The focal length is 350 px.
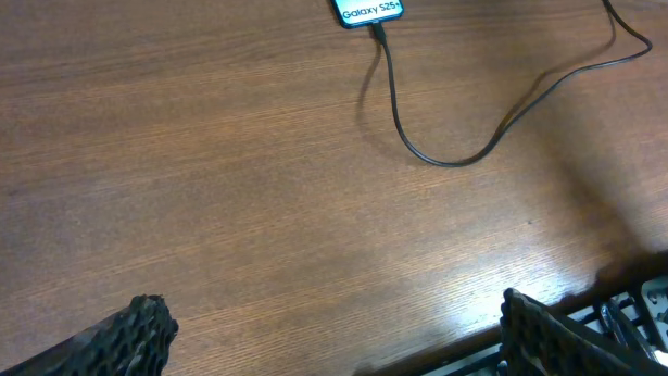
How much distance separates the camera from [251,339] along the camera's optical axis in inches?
11.42

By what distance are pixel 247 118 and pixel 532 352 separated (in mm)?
304

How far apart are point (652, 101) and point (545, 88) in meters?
0.158

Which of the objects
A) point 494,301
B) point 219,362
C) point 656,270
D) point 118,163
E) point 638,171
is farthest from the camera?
point 638,171

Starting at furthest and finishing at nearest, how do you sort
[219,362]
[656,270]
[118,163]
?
[656,270] > [118,163] > [219,362]

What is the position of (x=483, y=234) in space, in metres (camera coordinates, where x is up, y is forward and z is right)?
(-0.046, 0.352, 0.151)

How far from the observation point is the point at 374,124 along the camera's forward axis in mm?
359

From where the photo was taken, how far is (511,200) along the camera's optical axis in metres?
0.367

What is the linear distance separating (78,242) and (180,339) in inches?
4.45

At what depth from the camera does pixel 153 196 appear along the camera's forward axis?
303 mm

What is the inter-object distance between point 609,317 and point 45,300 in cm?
49.3

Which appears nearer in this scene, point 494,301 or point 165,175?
point 165,175

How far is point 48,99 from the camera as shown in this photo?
30.6 cm

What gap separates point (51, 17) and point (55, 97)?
0.079 metres

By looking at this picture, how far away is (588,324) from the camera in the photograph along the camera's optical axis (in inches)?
13.22

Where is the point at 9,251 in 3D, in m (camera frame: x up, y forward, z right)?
(-0.049, 0.273, -0.251)

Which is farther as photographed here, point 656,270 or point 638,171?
point 638,171

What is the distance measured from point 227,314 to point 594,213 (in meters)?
0.395

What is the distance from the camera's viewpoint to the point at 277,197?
32.2cm

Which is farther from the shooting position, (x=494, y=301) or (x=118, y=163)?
(x=494, y=301)

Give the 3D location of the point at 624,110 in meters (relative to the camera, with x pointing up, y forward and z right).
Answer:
(0.097, 0.428, 0.360)

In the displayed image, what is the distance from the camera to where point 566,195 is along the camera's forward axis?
0.382 metres

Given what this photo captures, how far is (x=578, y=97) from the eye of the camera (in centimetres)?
41.9
